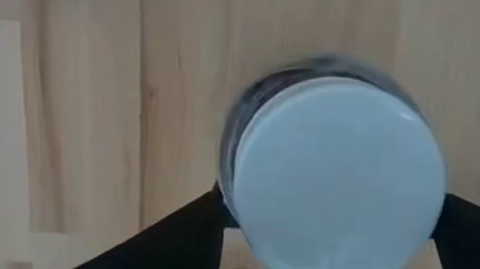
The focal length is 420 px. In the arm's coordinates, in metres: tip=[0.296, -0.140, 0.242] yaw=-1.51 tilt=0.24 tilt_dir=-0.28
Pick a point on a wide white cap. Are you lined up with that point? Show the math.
Wide white cap: at (333, 177)
Where the gripper would land: (336, 216)
Error right in the image ≈ -0.003 m
Error up in the image ≈ 0.013 m
Image right, in the arm's axes = (cos(yaw), sin(yaw)) = (cos(-1.51), sin(-1.51)) = (0.061, -0.998)
Image up, in the arm's axes = (-sin(yaw), cos(yaw)) = (0.998, 0.061)
Move = error right × image right + error up × image up = -0.003 × (0.061, -0.998) + 0.013 × (0.998, 0.061) = (0.013, 0.004) m
Target = tip + move = (0.296, -0.140) + (0.013, 0.004) = (0.309, -0.136) m
Distance to move = √(0.013² + 0.004²) = 0.014 m
Lined up (within 0.02 m)? 0.014 < 0.02, so yes
